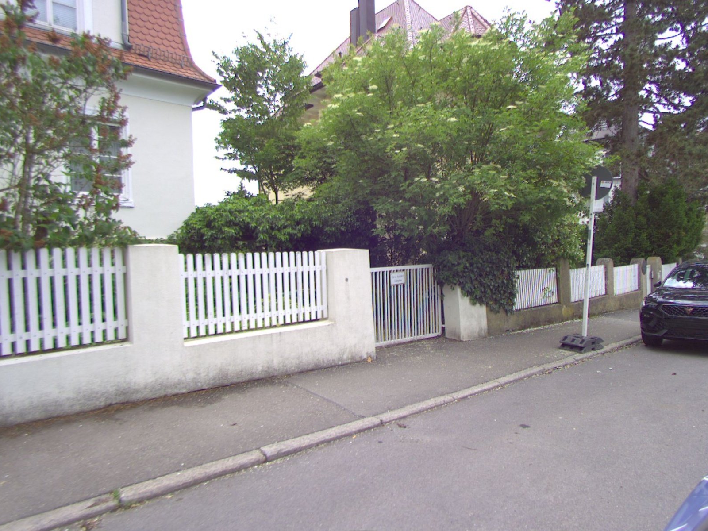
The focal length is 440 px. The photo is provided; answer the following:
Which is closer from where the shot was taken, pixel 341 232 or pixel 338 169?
pixel 338 169

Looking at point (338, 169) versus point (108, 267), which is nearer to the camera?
point (108, 267)

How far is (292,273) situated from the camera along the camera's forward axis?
233 inches

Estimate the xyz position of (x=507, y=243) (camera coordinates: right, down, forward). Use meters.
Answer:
(3.19, -0.45, 9.07)

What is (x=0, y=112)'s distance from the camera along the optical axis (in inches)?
169

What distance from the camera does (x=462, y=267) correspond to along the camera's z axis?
7.90 metres

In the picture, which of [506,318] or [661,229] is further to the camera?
[661,229]

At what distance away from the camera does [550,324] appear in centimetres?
1002

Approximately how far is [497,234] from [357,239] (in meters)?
2.96

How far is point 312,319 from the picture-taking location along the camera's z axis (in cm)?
671

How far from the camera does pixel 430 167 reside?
31.5ft

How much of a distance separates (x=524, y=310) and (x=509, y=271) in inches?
40.4

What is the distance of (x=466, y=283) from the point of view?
818 centimetres

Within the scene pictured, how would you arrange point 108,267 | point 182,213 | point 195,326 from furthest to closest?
point 182,213
point 195,326
point 108,267

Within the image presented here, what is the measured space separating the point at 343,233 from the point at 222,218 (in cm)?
252

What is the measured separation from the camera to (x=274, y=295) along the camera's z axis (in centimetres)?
585

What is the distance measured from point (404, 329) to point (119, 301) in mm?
5124

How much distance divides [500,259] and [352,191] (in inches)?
127

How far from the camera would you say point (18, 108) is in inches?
152

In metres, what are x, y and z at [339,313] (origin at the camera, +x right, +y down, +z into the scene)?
(-0.21, 0.67, 6.32)

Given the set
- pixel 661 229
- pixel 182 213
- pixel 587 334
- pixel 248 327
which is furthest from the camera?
pixel 661 229

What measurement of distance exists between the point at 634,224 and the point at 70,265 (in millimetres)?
17849

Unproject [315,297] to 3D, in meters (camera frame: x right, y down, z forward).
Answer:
(-0.56, 0.45, 6.43)
